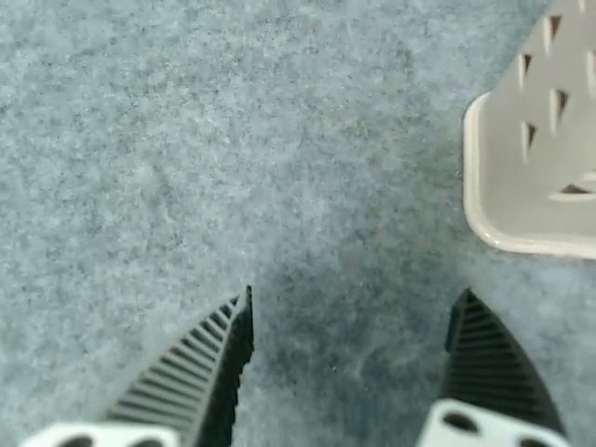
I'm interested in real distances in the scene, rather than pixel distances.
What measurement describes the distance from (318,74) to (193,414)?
141mm

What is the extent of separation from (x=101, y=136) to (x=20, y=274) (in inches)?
2.36

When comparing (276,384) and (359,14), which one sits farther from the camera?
(359,14)

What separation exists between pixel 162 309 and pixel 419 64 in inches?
5.52

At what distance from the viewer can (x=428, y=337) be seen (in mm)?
143

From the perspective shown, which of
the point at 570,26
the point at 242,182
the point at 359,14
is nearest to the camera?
the point at 570,26

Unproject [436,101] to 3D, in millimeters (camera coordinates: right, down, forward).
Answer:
(56, -50, 169)

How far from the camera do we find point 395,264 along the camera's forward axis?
5.93 inches

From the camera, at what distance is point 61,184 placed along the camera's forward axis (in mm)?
163

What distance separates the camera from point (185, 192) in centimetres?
16.1

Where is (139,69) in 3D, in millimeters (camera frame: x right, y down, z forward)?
(-66, -66, 178)

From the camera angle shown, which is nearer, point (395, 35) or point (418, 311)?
point (418, 311)

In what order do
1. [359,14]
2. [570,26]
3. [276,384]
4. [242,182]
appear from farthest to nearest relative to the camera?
[359,14]
[242,182]
[276,384]
[570,26]

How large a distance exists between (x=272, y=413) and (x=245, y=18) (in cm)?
16.0

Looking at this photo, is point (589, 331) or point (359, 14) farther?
point (359, 14)

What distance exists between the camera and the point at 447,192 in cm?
15.8

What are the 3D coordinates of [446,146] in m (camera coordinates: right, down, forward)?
(0.058, -0.031, 0.164)

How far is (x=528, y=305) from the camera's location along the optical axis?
145mm

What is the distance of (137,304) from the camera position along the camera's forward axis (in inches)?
5.87

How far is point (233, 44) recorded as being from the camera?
18.1 cm

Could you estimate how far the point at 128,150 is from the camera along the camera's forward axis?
0.547 feet

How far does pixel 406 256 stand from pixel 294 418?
6.7 centimetres

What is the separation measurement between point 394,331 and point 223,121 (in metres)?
0.103
